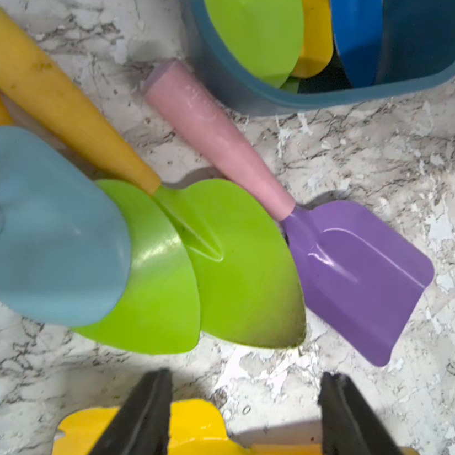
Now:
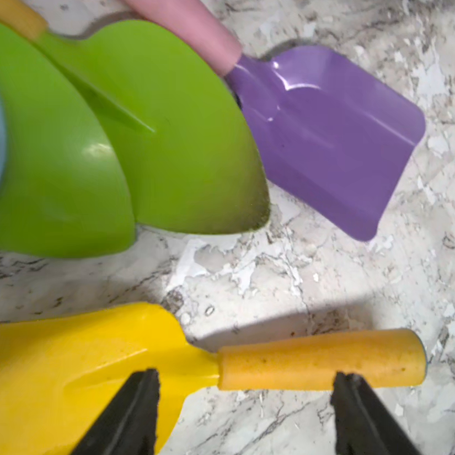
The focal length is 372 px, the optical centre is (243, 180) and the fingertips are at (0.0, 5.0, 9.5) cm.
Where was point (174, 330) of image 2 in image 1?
[218, 425]
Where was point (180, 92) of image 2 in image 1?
[246, 232]
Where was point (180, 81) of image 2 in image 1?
[247, 225]
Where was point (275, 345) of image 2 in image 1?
[298, 449]
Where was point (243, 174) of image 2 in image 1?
[287, 301]
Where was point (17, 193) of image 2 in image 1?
[124, 306]
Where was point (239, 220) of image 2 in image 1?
[280, 338]
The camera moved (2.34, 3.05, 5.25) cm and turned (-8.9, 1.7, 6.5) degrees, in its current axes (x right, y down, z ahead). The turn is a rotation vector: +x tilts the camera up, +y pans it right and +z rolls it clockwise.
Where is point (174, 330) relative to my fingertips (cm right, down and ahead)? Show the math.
Same point in image 1: (218, 425)
Lens distortion: small
Corrected for the turn = (218, 425) rotated by (8.9, -1.7, -6.5) degrees = (232, 351)
Disparity in x = 232 − 174 = 58 px
Pixels from centre = 232 − 243 = -11 px
Depth = (focal length × move right − pixels from centre × move ahead) / disparity = (372 × 2.34 − (-11) × 5.25) / 58 = (870.48 − (-57.75)) / 58 = 928.23 / 58 = 16.0 cm
Right of the camera ≈ -3.0 cm
Down from the camera ≈ 6.0 cm
Offset = (right, down, depth) − fingertips = (-3.0, 6.0, 16.0) − (0.0, 5.0, 9.5) = (-3.0, 1.0, 6.5) cm
If I closed now, would that point be between the fingertips? no
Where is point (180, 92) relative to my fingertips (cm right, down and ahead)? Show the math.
Same point in image 1: (246, 232)
Lens distortion: small, but non-square pixels can throw off triangulation
Estimated depth ≈ 15.7 cm
Right of the camera ≈ -2.7 cm
Down from the camera ≈ -3.5 cm
Offset = (right, down, depth) − fingertips = (-2.7, -3.5, 15.7) − (0.0, 5.0, 9.5) = (-2.7, -8.5, 6.2) cm
If I closed now, would that point be between the fingertips? no
